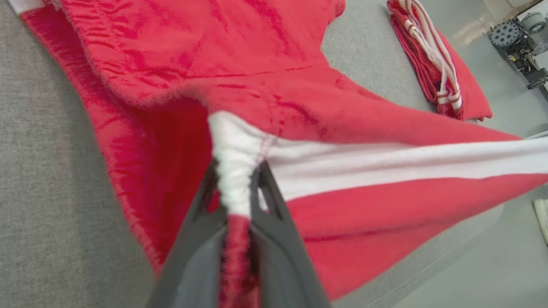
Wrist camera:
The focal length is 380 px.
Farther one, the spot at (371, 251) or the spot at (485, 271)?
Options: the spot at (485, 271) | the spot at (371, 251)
the spot at (485, 271)
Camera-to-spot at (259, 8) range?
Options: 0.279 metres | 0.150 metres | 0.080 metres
0.279 metres
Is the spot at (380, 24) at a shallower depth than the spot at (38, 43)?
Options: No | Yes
No
